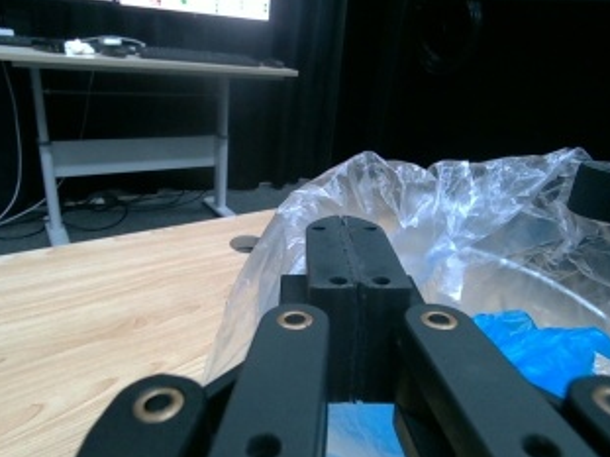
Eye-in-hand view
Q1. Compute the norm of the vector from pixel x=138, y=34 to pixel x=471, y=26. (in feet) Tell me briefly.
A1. 4.3 feet or so.

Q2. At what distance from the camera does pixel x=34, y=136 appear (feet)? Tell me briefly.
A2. Roughly 5.5 feet.

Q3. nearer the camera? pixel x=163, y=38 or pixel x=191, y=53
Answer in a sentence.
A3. Pixel x=191, y=53 is closest.

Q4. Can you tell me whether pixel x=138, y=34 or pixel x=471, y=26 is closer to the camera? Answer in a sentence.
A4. I'd say pixel x=471, y=26.

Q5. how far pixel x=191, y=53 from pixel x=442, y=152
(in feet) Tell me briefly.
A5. Close to 3.2 feet.

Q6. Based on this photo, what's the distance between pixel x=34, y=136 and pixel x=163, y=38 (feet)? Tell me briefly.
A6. Around 2.2 feet.

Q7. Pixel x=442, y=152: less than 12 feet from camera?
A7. Yes

